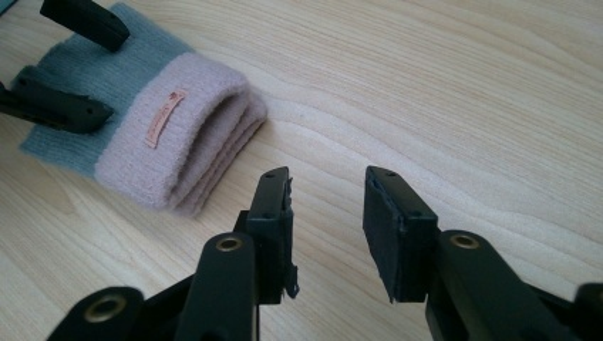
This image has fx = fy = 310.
From the lens, the small tan label at column 162, row 117 is about 15 centimetres away.
From where the picture was taken, pixel column 70, row 216 is about 17 centimetres away.
As far as I can tell, pixel column 155, row 166 is 14 centimetres from the camera.
The distance from the camera to pixel column 383, row 90 is 18 centimetres.
Pixel column 155, row 166 and pixel column 536, row 158 sit about 19 centimetres from each other.
Between pixel column 548, row 27 and pixel column 536, row 158, the object deeper in the scene is pixel column 548, row 27.
Measured in 3D, the distance from pixel column 548, row 27 to the small tan label at column 162, row 117 is 22 centimetres.
